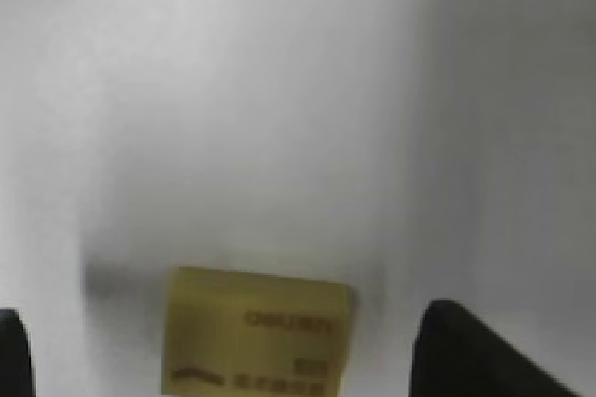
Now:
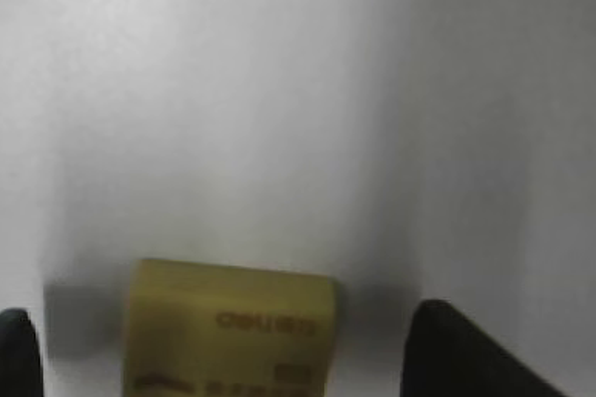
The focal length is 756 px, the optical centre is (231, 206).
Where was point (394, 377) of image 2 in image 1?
[403, 371]
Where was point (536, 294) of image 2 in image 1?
[532, 299]
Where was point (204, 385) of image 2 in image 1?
[233, 377]
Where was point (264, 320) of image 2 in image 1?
[287, 318]
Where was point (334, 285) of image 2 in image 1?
[348, 289]
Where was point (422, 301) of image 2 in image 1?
[432, 301]
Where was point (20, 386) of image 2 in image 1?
on the gripper
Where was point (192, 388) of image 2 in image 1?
[222, 380]
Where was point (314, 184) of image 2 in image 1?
[333, 197]
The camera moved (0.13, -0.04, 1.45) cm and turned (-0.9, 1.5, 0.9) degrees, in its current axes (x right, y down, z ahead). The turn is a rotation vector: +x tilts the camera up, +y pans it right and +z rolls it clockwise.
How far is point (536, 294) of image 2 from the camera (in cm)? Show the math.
Same point in image 1: (532, 299)
Lens distortion: small
Corrected for the turn = (532, 299) rotated by (0.9, -1.5, -0.9) degrees = (510, 282)
Disparity in x = 510 - 536 = -26 px
Pixels from centre = 510 - 231 = 279 px
Depth = (focal length · move right - pixels from centre · move ahead) / disparity = (756 · 0.13 - 279 · 1.45) / (-26) = (98.28 - 404.55) / (-26) = -306.27 / (-26) = 11.8 cm
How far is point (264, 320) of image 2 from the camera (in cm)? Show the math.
Same point in image 1: (287, 318)
Lens distortion: small
Corrected for the turn = (287, 318) rotated by (0.9, -1.5, -0.9) degrees = (269, 305)
Disparity in y = 305 - 320 = -15 px
Pixels from centre = 305 - 206 = 99 px
Depth = (focal length · move down - pixels from centre · move ahead) / disparity = (756 · (-0.04) - 99 · 1.45) / (-15) = (-30.24 - 143.55) / (-15) = -173.79 / (-15) = 11.6 cm
